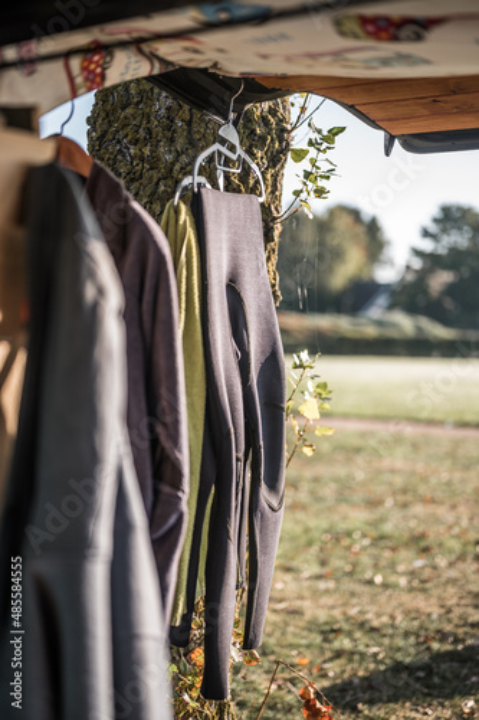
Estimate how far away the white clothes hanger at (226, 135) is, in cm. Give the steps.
Edge pixels: (242, 81), (174, 206)
Physical size ≈ 34.0 cm
Size in pixels = √((242 − 174)² + (206 − 81)²) = 142 px
Focal length ≈ 740 px
Distance = focal length × physical size / size in pixels = 740 × 34.0 / 142 = 177.2 cm
